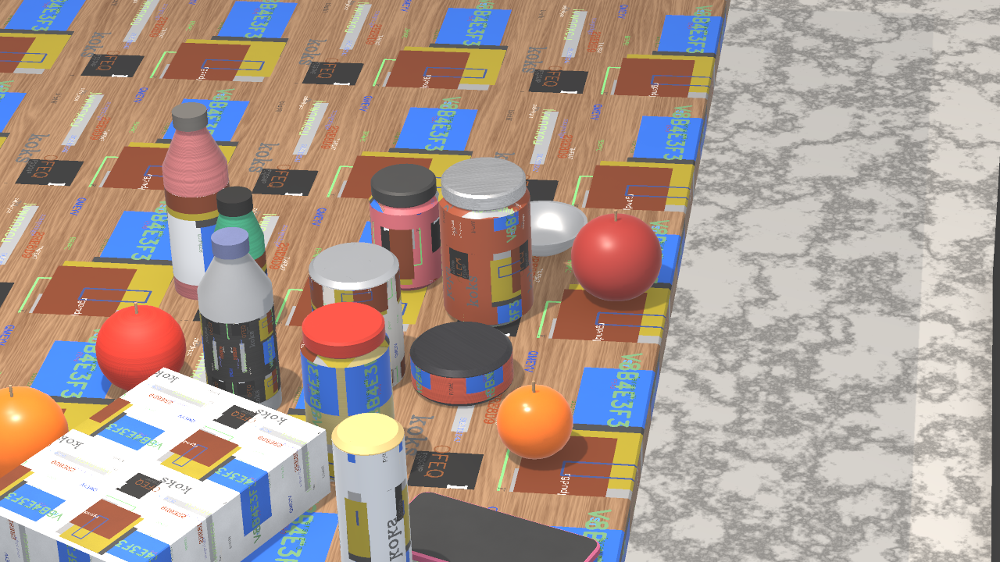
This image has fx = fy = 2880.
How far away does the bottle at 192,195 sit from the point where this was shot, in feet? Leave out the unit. 8.1
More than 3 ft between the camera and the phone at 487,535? Yes.
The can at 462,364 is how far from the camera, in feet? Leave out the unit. 7.7
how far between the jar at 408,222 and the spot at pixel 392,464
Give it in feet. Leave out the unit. 1.4
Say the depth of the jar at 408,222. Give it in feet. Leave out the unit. 8.1
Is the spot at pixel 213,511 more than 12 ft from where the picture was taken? No.
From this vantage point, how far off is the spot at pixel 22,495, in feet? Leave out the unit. 7.1
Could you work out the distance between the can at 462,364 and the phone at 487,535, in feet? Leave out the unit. 0.7
